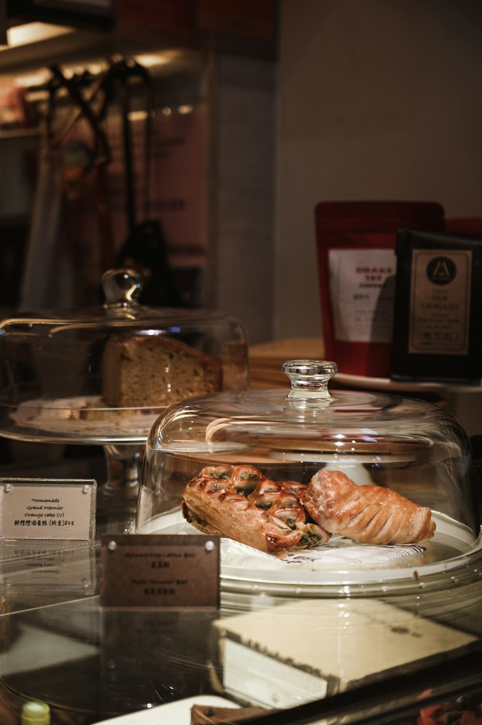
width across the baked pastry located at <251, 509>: 0.2 feet
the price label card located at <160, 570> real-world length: 0.3 feet
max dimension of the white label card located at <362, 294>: 0.3 feet
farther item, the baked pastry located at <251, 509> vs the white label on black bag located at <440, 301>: the white label on black bag
